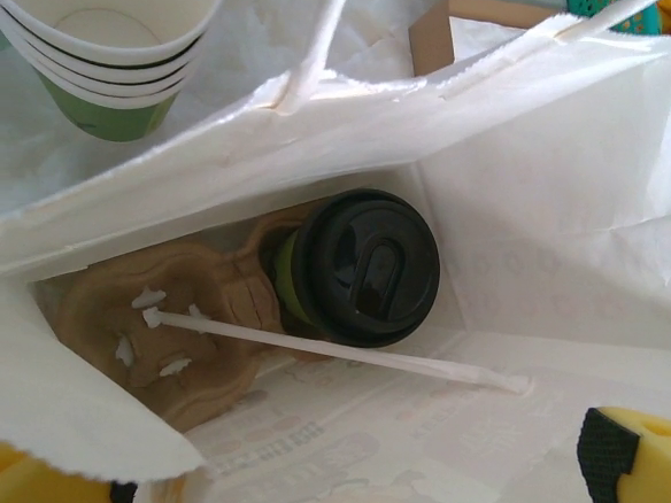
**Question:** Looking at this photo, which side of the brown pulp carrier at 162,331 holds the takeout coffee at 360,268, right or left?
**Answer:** right

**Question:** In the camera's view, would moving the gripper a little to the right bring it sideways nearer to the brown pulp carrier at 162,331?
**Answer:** no

